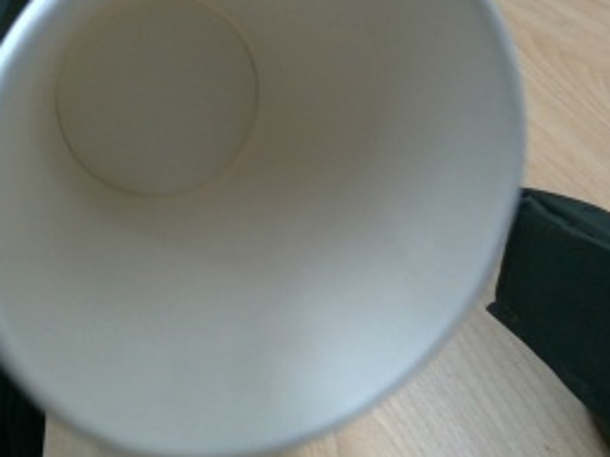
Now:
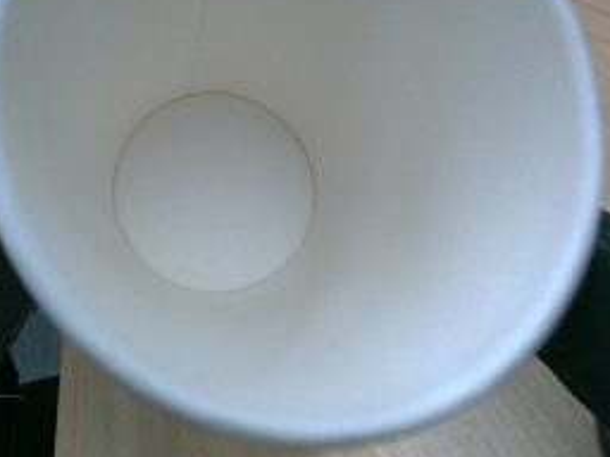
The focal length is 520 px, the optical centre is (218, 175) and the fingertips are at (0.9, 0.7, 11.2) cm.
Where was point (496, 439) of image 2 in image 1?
[481, 389]
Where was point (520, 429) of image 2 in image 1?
[504, 381]
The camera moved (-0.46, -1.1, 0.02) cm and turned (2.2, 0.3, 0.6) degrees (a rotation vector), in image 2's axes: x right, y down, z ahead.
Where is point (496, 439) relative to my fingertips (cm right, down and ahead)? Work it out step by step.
In image 1: (481, 389)
Lens distortion: small
Without the rotation = (481, 389) rotated by (-2.2, -0.3, -0.6) degrees = (484, 409)
Parallax in y = 409 - 439 = -30 px
Pixels from centre = 409 - 175 = 234 px
Depth = (focal length * move down - pixels from centre * move ahead) / parallax = (520 * (-1.1) - 234 * 0.02) / (-30) = (-572 - 4.68) / (-30) = -576.68 / (-30) = 19.2 cm
Right of the camera ~ 10.4 cm
Down from the camera ~ 9.9 cm
From the fingertips = (right, down, depth) - fingertips = (10.4, 9.9, 19.2) - (0.9, 0.7, 11.2) = (9.5, 9.2, 8.0) cm
Between the fingers? no
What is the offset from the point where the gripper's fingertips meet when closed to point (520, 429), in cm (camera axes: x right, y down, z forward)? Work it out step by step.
In image 1: (504, 381)
Lens distortion: small
Without the rotation = (504, 381) rotated by (-2.2, -0.3, -0.6) degrees = (507, 401)
Parallax in y = 401 - 429 = -28 px
Pixels from centre = 401 - 175 = 226 px
Depth = (focal length * move down - pixels from centre * move ahead) / parallax = (520 * (-1.1) - 226 * 0.02) / (-28) = (-572 - 4.52) / (-28) = -576.52 / (-28) = 20.6 cm
Right of the camera ~ 12.1 cm
Down from the camera ~ 10.2 cm
From the fingertips = (right, down, depth) - fingertips = (12.1, 10.2, 20.6) - (0.9, 0.7, 11.2) = (11.2, 9.5, 9.4) cm
Between the fingers? no
